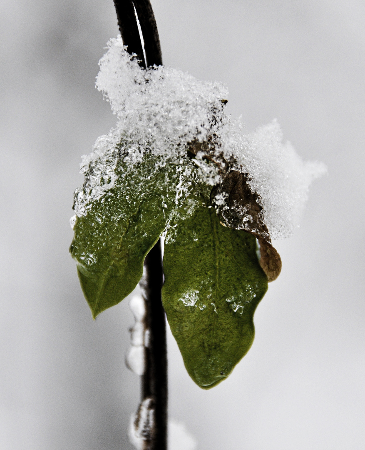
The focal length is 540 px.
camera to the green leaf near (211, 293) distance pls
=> 0.105 metres
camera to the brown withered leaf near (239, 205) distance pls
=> 0.102 metres
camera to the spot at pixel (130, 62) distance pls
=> 0.105 metres
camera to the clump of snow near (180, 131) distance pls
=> 0.101 metres
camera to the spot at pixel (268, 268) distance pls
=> 0.107 metres
